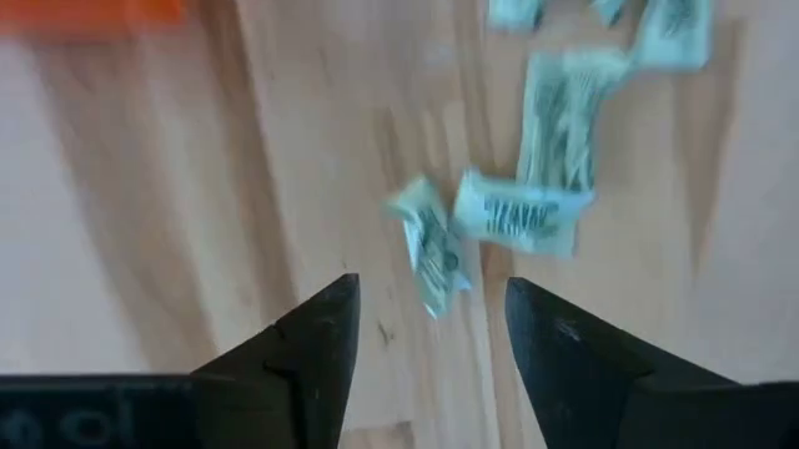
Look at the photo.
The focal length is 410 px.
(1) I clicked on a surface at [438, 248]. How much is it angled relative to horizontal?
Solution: 14 deg
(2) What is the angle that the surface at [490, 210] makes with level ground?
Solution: 22 deg
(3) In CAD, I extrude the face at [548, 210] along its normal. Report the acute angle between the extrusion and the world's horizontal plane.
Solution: 72 deg
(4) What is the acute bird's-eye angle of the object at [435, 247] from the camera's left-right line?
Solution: 71 deg
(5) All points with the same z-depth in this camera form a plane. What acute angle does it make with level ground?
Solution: 11 deg
